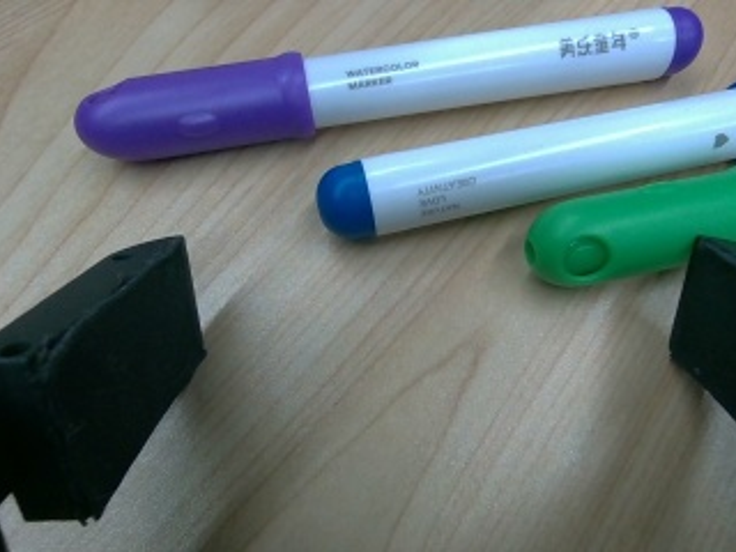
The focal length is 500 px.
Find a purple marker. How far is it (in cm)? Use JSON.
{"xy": [263, 100], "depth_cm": 10.1}
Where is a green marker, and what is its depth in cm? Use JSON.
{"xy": [619, 235], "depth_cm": 8.9}
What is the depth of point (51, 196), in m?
0.11
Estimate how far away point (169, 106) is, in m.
0.10
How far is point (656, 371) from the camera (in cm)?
9.6
